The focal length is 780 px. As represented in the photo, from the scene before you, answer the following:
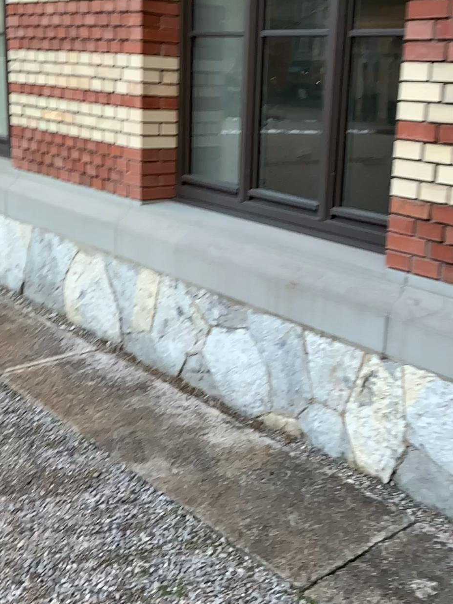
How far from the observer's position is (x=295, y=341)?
10.8ft

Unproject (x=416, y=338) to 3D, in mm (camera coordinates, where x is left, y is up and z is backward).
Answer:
(-691, -131, -2802)

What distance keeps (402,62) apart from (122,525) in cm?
192

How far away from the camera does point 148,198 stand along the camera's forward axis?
433cm

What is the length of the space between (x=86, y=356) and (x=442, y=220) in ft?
7.40

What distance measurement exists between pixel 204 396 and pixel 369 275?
46.5 inches

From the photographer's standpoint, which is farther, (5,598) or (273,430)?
(273,430)

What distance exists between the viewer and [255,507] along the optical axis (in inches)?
114

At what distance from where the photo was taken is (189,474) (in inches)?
123

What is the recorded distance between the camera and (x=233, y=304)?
360cm

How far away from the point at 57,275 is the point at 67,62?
128cm

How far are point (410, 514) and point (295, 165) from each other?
5.44 ft

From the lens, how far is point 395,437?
2958mm

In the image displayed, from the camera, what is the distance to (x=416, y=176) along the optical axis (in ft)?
9.14

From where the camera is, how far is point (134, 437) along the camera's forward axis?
11.3 feet

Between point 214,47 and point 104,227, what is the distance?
3.80ft

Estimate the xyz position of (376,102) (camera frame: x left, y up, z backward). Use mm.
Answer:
(-635, 843, -3224)

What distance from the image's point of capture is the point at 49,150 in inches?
195

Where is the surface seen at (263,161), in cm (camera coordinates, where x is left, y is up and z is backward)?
(-18, 69, -381)
